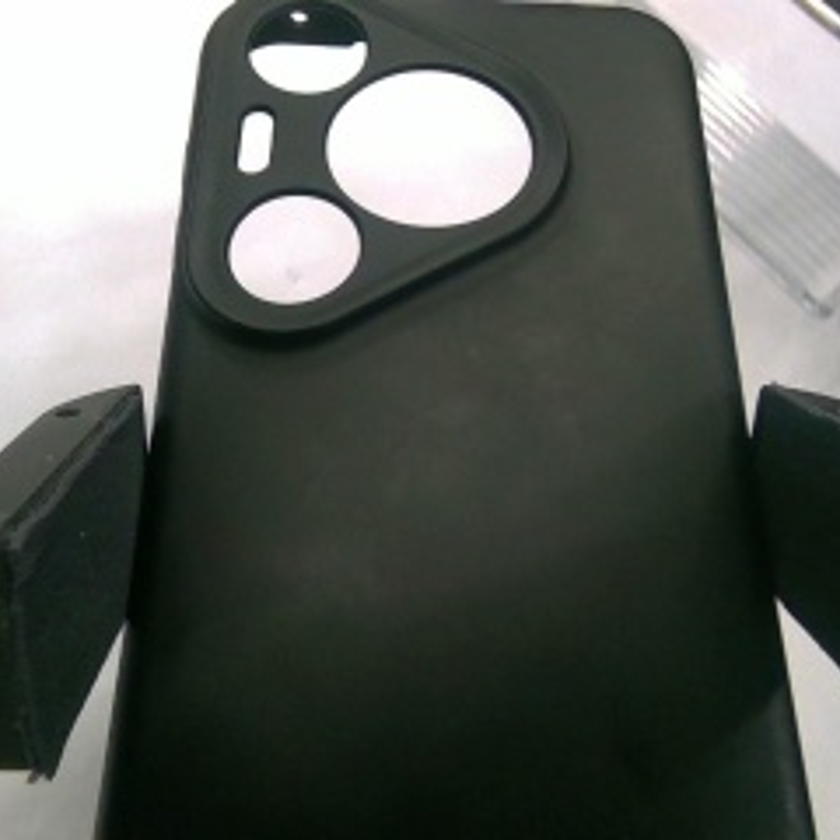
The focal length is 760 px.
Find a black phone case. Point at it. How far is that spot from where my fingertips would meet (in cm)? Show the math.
Where the fingertips would meet: at (435, 433), depth ≈ 11.2 cm
Black phone case: at (453, 638), depth ≈ 8.4 cm
Forward = object depth - fingertip depth = 8.4 - 11.2 = -2.8 cm
Right of the fingertips ≈ 0.0 cm
Down from the fingertips ≈ 2.2 cm
Distance = √(forward² + right² + down²) = √((-2.8)² + 0.0² + 2.2²) = 3.6 cm
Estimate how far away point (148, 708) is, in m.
0.083
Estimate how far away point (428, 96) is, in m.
0.272
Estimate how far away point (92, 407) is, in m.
0.088
